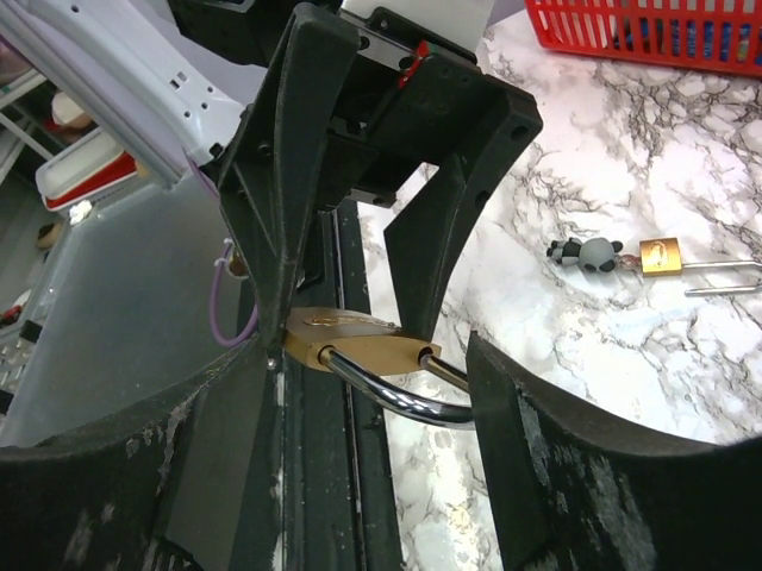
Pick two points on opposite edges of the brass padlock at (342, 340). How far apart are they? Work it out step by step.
Physical size ≈ 6.7 cm
Edge pixels: (286, 336), (439, 349)
Size in pixels = √((439 − 286)² + (349 − 336)²) = 154 px
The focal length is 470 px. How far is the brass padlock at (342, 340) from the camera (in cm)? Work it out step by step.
Depth = focal length × physical size ÷ size in pixels = 470 × 6.7 ÷ 154 = 20.4 cm
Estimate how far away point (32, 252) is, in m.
2.535
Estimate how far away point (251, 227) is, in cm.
20.9
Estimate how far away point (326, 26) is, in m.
0.147
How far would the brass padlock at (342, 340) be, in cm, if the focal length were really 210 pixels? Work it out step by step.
Depth = focal length × physical size ÷ size in pixels = 210 × 6.7 ÷ 154 = 9.1 cm
